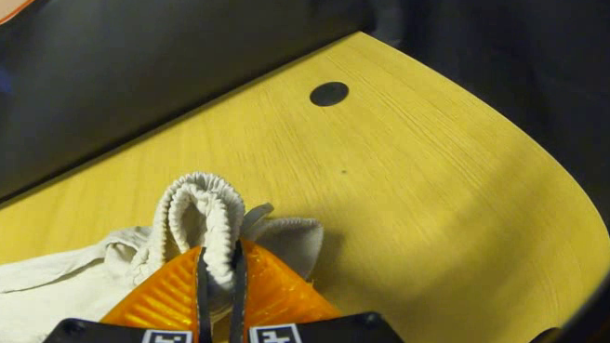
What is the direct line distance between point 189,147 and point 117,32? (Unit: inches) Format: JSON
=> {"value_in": 9.2}
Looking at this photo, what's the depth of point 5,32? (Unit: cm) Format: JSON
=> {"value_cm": 23.3}
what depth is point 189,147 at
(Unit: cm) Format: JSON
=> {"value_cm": 40.8}
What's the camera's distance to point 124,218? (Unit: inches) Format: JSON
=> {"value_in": 13.0}
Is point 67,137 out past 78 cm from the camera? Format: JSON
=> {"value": false}
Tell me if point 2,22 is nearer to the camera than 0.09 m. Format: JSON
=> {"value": false}
